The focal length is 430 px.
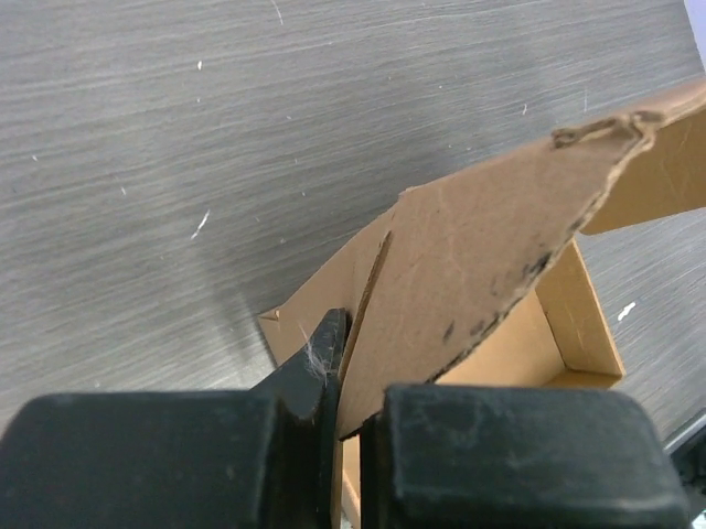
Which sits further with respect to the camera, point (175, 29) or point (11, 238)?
point (175, 29)

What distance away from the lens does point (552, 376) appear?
0.411 meters

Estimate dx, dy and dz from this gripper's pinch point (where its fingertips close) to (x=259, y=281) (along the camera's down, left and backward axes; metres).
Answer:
(-0.005, 0.069, -0.179)

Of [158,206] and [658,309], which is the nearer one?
[158,206]

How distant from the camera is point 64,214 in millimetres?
285

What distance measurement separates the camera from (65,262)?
0.282m

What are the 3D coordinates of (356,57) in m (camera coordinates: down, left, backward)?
(-0.182, -0.003, -0.376)

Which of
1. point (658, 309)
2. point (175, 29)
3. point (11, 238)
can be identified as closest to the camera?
point (11, 238)

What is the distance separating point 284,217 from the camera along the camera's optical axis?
0.340 m

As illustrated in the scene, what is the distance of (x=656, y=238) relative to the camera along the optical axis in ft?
1.649

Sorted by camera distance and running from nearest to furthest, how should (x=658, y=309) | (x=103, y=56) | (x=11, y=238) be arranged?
(x=11, y=238) → (x=103, y=56) → (x=658, y=309)

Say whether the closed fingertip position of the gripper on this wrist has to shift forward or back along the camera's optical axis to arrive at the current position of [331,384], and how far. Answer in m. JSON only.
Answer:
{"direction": "back", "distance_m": 0.062}

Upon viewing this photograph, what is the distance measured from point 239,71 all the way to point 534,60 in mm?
312

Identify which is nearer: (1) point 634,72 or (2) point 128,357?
(2) point 128,357

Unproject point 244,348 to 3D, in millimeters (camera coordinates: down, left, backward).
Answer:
(61, 81, -320)

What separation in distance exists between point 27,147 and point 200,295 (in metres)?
0.147

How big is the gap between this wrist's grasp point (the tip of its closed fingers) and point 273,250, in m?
0.197

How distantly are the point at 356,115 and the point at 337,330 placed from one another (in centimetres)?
28.9

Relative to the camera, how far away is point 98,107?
298 mm

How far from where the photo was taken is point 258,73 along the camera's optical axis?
34.2 centimetres

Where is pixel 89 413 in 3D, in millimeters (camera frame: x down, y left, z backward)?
(12, 21, -34)

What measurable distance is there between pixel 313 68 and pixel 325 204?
11.5 cm

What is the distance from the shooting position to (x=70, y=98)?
0.956 feet

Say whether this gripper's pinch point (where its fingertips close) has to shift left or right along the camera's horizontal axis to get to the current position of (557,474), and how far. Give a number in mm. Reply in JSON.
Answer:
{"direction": "right", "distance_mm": 17}

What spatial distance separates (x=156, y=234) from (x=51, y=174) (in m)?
0.075

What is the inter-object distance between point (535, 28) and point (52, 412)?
1.799ft

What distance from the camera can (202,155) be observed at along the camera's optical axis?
321 mm
